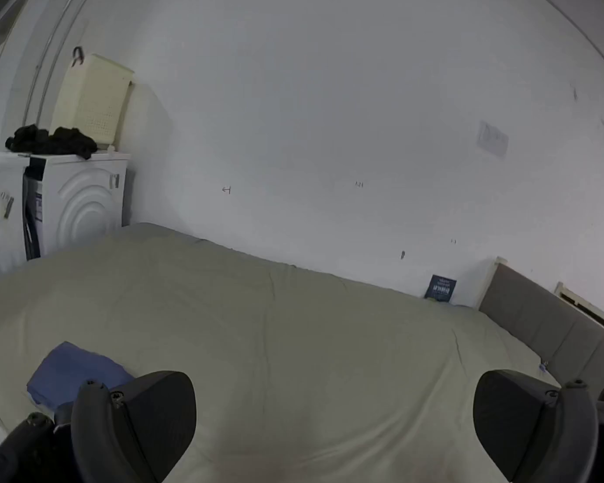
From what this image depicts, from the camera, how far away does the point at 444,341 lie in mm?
758

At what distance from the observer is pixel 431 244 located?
1.219m

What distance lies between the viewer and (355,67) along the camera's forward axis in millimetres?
1043

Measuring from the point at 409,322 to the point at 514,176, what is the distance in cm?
112.7

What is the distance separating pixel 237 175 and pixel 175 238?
435 millimetres

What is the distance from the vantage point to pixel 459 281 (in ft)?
4.101

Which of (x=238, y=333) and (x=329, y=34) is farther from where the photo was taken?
(x=329, y=34)

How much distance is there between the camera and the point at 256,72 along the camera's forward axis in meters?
1.086

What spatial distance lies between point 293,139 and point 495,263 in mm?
1335

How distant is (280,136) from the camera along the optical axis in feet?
3.804

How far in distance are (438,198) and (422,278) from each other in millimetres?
456

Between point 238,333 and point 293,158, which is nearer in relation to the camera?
point 238,333

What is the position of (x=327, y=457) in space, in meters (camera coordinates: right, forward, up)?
(0.030, 0.324, -0.378)

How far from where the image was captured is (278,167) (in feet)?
3.922

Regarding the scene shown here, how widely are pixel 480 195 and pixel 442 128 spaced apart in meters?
0.438

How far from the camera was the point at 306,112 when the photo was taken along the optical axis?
1.122 meters

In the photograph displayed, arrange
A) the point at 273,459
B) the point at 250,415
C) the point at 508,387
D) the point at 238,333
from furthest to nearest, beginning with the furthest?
the point at 238,333
the point at 250,415
the point at 273,459
the point at 508,387

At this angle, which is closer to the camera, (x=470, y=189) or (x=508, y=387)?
(x=508, y=387)

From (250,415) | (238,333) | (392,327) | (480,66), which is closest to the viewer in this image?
(250,415)

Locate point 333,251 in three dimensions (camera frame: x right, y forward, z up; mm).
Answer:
(161, 1270, -53)

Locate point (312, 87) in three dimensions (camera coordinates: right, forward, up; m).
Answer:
(0.030, 1.088, 0.766)

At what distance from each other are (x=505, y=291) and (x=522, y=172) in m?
0.753

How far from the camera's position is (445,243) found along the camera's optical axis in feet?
3.972
